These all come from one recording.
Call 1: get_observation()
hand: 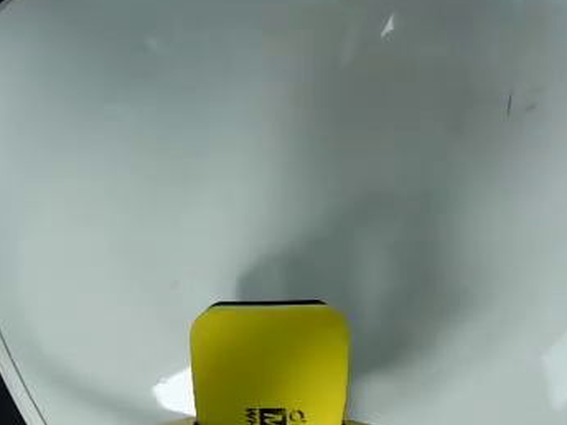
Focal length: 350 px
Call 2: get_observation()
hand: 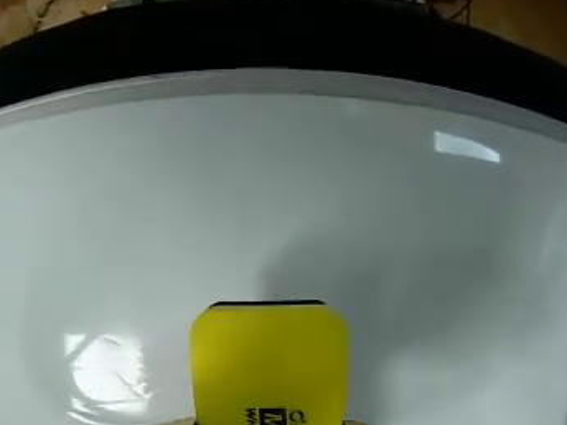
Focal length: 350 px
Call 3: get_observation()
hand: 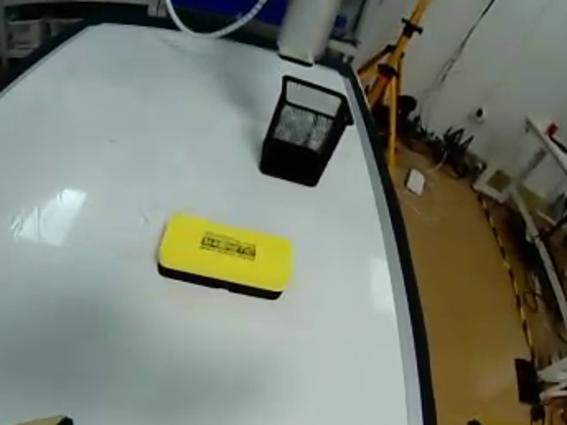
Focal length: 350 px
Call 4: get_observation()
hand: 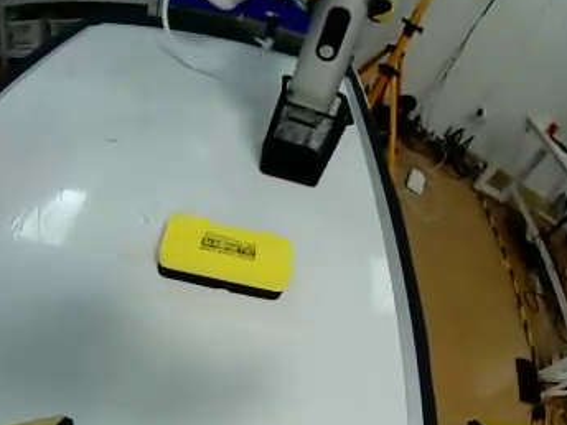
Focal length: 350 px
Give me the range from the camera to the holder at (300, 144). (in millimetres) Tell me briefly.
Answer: 376 mm.
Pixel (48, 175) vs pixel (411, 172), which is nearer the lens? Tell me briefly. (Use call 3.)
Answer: The nearer one is pixel (48, 175).
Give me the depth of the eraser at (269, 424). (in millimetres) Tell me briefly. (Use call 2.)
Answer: Around 86 mm.
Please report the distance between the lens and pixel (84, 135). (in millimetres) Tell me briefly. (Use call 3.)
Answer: Its depth is about 365 mm.
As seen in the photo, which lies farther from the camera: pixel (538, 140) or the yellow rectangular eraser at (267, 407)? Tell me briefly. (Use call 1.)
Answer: Pixel (538, 140).
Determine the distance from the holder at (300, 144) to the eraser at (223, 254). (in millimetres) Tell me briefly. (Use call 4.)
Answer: Approximately 161 mm.
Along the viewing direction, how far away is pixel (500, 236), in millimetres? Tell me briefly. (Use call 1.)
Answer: Maybe 153 mm.
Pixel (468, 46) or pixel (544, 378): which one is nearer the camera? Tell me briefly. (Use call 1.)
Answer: Pixel (544, 378).
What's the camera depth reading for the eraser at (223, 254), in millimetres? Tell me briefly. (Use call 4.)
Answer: About 279 mm.
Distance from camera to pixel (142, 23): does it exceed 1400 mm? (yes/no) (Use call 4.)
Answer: no
